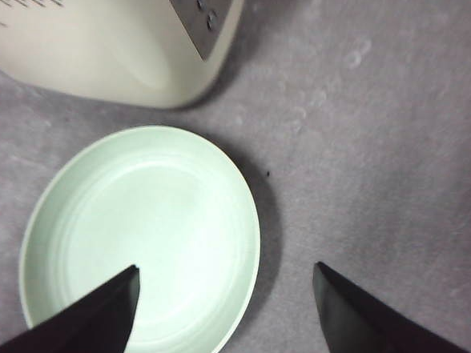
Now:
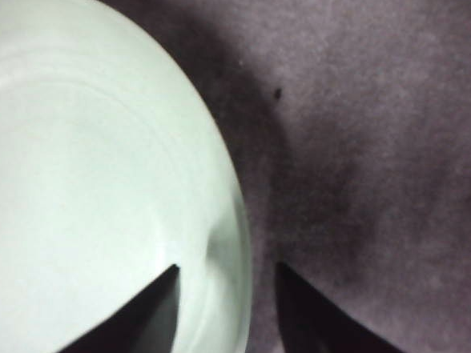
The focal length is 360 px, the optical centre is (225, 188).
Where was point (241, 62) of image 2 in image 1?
[251, 161]
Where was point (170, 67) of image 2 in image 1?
[225, 158]
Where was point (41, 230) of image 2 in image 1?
[141, 244]
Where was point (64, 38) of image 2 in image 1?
[170, 150]
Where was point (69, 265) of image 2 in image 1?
[156, 262]
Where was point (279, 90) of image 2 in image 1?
[268, 172]
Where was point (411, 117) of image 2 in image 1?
[323, 181]
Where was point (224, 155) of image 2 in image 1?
[248, 191]
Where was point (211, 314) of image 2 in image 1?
[238, 273]
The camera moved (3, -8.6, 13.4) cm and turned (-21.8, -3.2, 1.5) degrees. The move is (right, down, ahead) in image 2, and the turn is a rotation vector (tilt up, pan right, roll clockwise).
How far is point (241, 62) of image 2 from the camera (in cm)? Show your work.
In image 1: (251, 161)
Lens distortion: small
Without the rotation = (251, 161) rotated by (21.8, 3.2, -1.5) degrees = (273, 10)
Parallax in y = 10 - 62 = -52 px
Pixels from centre = 10 - 188 = -178 px
Depth = (focal length * move down - pixels from centre * move ahead) / parallax = (360 * (-8.6) - (-178) * 13.4) / (-52) = (-3096 - (-2385.2)) / (-52) = -710.8 / (-52) = 13.7 cm
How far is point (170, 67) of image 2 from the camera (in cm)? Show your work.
In image 1: (225, 158)
Lens distortion: small
Without the rotation = (225, 158) rotated by (21.8, 3.2, -1.5) degrees = (244, 8)
Parallax in x = 244 - 170 = 74 px
Pixels from centre = 244 - 225 = 19 px
Depth = (focal length * move right - pixels from centre * move ahead) / parallax = (360 * 3 - 19 * 13.4) / 74 = (1080 - 254.6) / 74 = 825.4 / 74 = 11.2 cm
